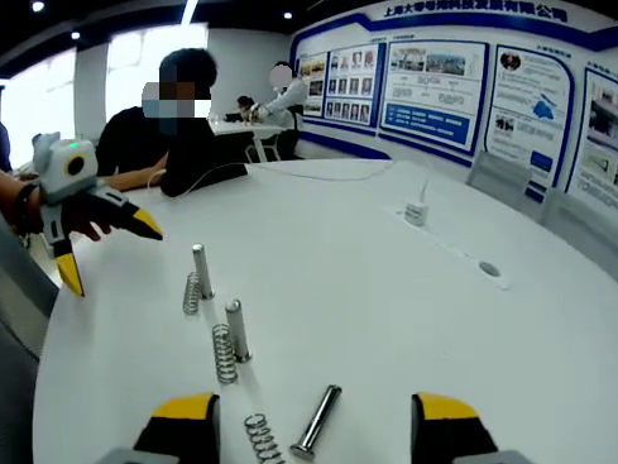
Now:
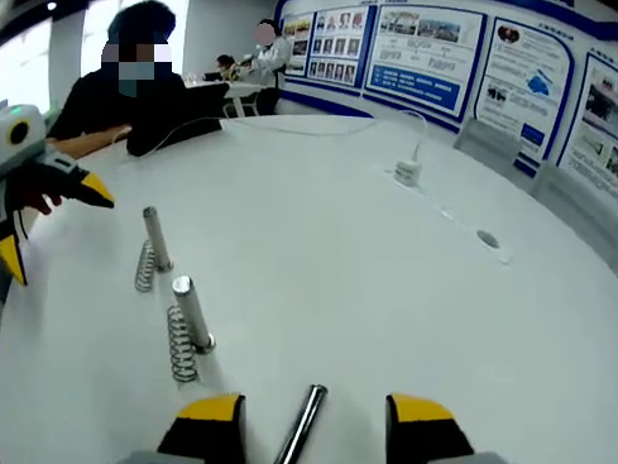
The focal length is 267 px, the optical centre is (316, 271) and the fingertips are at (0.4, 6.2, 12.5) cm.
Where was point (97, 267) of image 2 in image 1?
[144, 292]
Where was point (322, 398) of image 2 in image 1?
[338, 396]
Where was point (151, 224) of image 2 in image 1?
[198, 258]
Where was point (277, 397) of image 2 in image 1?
[301, 395]
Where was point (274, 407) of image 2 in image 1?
[298, 405]
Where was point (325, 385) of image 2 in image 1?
[340, 386]
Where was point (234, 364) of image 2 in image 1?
[266, 372]
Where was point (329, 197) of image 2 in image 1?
[346, 240]
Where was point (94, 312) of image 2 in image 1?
[143, 329]
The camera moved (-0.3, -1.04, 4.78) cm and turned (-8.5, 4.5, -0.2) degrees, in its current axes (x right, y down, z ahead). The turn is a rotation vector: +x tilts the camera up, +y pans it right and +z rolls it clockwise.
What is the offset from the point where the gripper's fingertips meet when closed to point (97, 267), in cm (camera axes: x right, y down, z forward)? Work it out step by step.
In image 1: (144, 292)
Lens distortion: too large to triangulate
Depth ≈ 18.9 cm
Right of the camera ≈ -20.5 cm
Down from the camera ≈ -0.4 cm
Offset = (right, down, depth) − fingertips = (-20.5, -0.4, 18.9) − (0.4, 6.2, 12.5) = (-20.9, -6.6, 6.4) cm
Would closing now pinch that exact spot? no
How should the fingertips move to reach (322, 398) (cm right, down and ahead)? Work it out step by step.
In image 1: (338, 396)
Lens distortion: small
Corrected for the turn = (338, 396) rotated by (8.5, -4.5, 0.2) degrees = (316, 350)
Shift in y = 350 − 398 = -48 px
Pixels from centre = 350 − 271 = 79 px
Depth = (focal length × move down − pixels from centre × move ahead) ÷ shift = (267 × (-1.04) − 79 × 4.78) ÷ (-48) = (-277.68 − 377.62) ÷ (-48) = -655.3 ÷ (-48) = 13.7 cm
Right of the camera ≈ 0.4 cm
Down from the camera ≈ 7.1 cm
Offset = (right, down, depth) − fingertips = (0.4, 7.1, 13.7) − (0.4, 6.2, 12.5) = (0.0, 0.9, 1.2) cm
Would closing now pinch that exact spot? maybe
